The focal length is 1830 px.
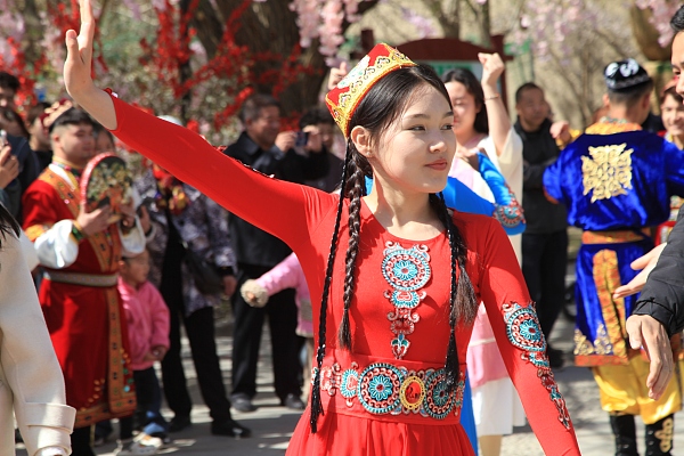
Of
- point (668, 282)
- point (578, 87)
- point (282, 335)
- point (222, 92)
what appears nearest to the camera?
point (668, 282)

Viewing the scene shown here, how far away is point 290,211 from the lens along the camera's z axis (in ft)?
15.5

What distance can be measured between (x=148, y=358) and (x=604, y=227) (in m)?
2.77

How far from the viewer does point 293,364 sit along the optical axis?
39.7 ft

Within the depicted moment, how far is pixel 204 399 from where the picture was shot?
35.5 feet

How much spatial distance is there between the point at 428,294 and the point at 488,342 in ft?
11.9

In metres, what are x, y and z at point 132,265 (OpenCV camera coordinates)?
(-1.20, 0.21, 10.51)

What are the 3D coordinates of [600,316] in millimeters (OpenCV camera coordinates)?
(1313, 449, 9284)

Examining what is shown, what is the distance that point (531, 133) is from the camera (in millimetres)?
13876

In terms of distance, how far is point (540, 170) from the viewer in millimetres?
13435

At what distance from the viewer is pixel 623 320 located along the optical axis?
9.17 m

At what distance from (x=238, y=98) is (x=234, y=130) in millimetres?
2643

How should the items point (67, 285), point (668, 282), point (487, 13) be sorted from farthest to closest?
point (487, 13) → point (67, 285) → point (668, 282)

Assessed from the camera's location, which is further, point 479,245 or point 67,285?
point 67,285

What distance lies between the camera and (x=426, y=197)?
16.1 feet

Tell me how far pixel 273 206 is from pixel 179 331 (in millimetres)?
6559

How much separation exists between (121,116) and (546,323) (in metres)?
9.56

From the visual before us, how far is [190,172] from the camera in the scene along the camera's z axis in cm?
452

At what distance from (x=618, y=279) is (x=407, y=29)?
2654 centimetres

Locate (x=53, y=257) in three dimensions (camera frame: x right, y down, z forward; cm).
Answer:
(-138, 14, 872)

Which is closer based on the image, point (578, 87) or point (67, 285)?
point (67, 285)

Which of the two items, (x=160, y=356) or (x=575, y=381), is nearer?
(x=160, y=356)

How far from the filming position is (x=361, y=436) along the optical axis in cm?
451
